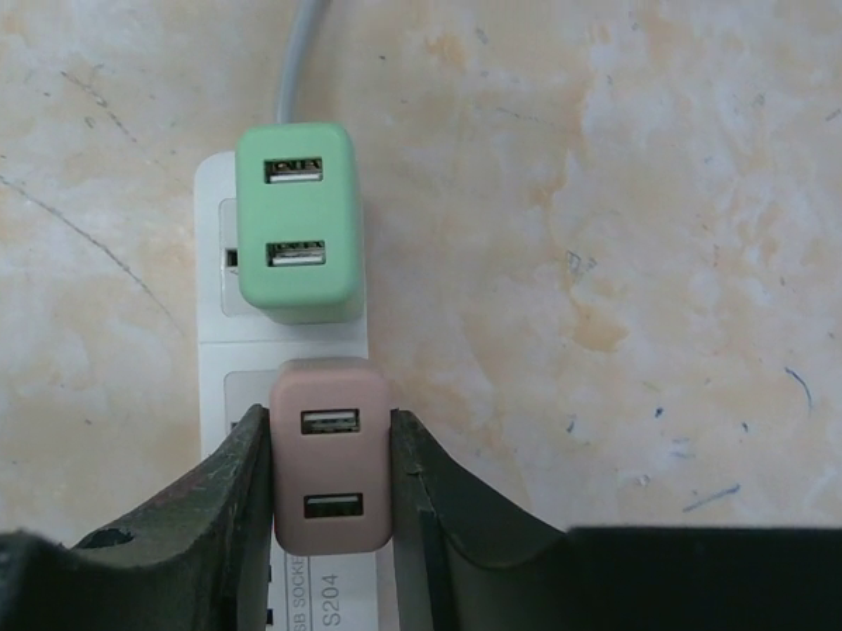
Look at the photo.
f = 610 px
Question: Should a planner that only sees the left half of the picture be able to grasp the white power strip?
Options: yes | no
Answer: yes

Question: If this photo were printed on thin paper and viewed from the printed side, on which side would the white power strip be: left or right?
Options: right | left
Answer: left

